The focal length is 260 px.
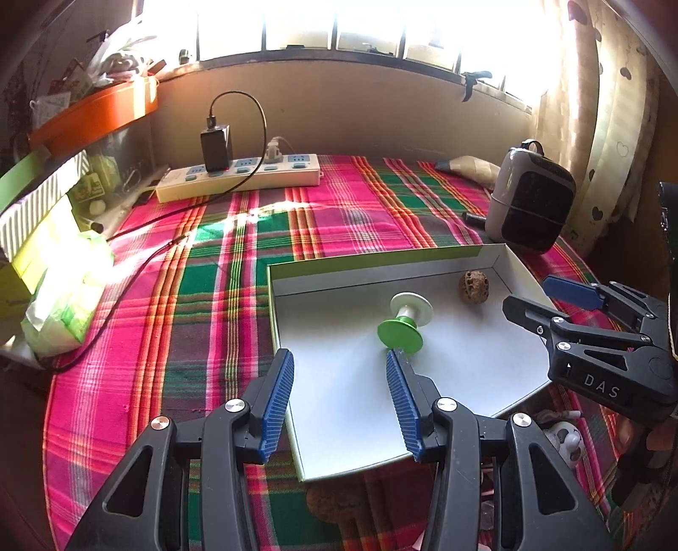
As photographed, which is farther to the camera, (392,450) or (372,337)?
(372,337)

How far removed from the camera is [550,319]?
0.382 feet

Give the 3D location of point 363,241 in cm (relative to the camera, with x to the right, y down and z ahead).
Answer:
(2.5, -4.9, 27.0)

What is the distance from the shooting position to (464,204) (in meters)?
0.37

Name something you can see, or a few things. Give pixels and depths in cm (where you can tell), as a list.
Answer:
- power strip [237,178]: 32.3 cm
- shallow white box [424,261]: 22.2 cm
- brown pitted ball [475,286]: 20.4 cm
- green pack [68,297]
- grey heater [530,199]: 23.4 cm

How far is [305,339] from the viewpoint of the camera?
0.18 metres

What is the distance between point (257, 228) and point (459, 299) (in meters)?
0.22

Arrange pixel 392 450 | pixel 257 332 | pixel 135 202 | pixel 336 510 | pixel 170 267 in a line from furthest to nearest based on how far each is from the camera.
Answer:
pixel 135 202 → pixel 170 267 → pixel 257 332 → pixel 392 450 → pixel 336 510

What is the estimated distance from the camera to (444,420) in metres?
0.07

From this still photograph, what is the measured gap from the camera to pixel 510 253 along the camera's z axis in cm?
22.9

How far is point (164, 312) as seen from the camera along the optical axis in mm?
189

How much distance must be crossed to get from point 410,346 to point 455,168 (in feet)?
1.38

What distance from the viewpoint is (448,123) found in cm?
46.8

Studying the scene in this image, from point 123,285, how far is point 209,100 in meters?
0.41

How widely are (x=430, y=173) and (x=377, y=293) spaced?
34.2 cm

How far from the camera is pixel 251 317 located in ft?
0.64

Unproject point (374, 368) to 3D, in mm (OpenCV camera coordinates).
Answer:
(25, 55, 173)

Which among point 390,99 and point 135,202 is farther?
point 390,99
